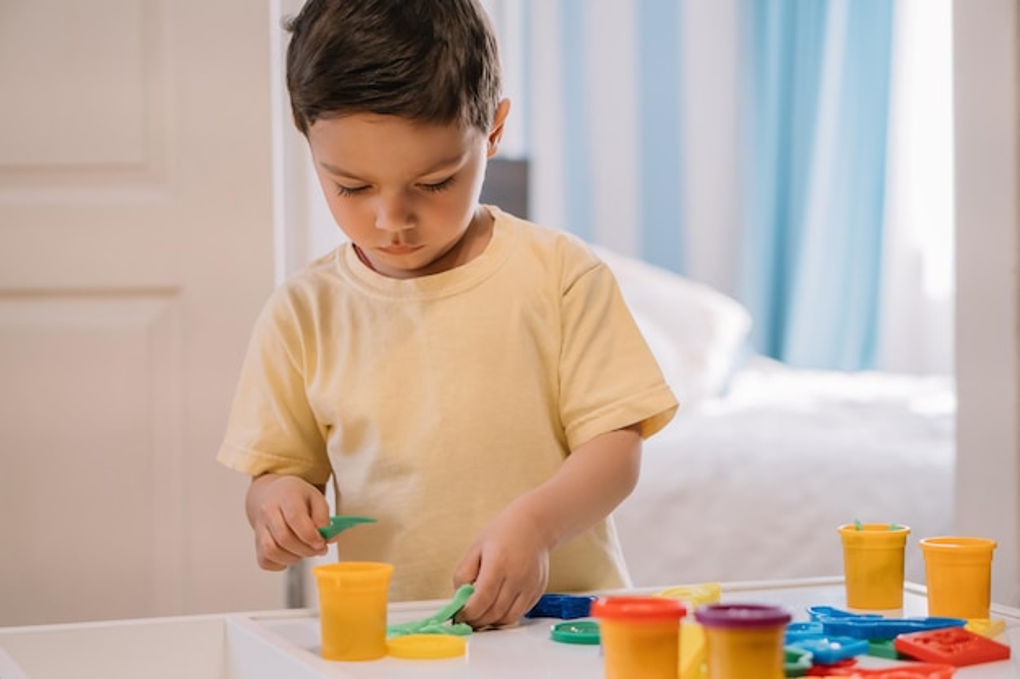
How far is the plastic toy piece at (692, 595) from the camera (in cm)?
174.6
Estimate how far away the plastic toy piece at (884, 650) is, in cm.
159.0
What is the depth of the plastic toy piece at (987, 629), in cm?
167.2
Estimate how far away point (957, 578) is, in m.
1.731
